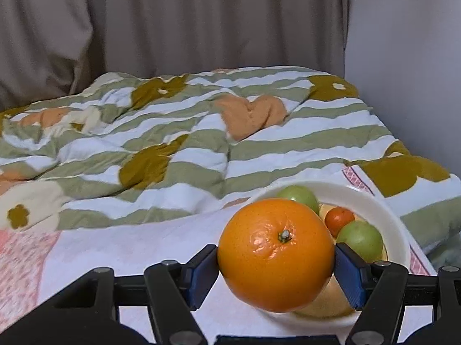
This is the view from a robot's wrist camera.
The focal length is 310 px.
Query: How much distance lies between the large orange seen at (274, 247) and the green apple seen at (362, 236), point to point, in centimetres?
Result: 20.4
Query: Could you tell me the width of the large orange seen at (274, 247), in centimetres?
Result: 5.4
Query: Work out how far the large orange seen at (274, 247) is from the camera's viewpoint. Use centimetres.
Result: 13.0
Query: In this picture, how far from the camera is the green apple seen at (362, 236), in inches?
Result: 12.2
